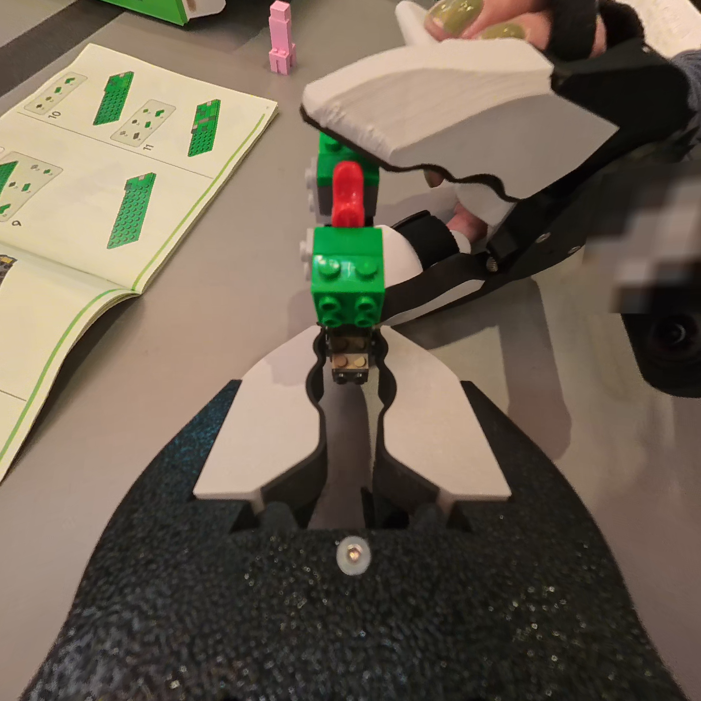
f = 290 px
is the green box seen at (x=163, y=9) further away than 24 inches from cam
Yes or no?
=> no
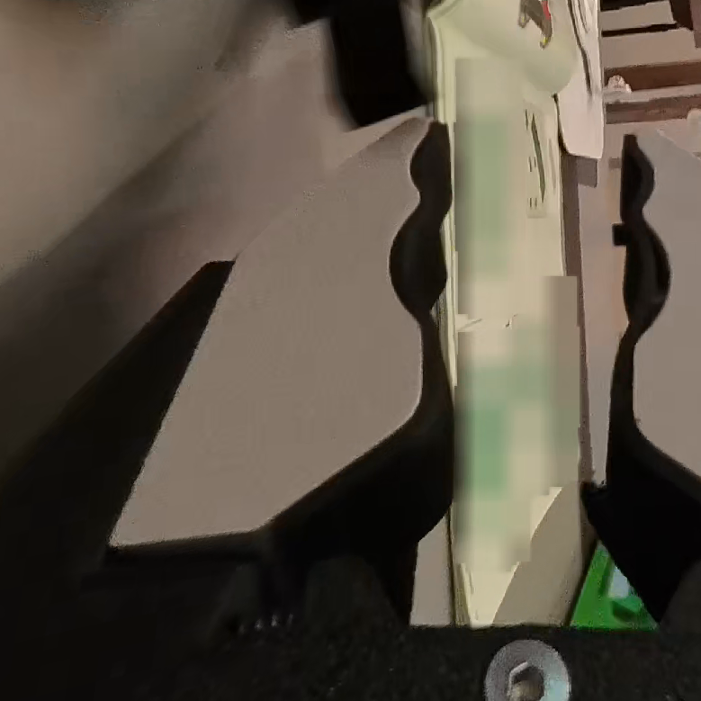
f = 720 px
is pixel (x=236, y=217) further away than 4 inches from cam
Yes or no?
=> yes
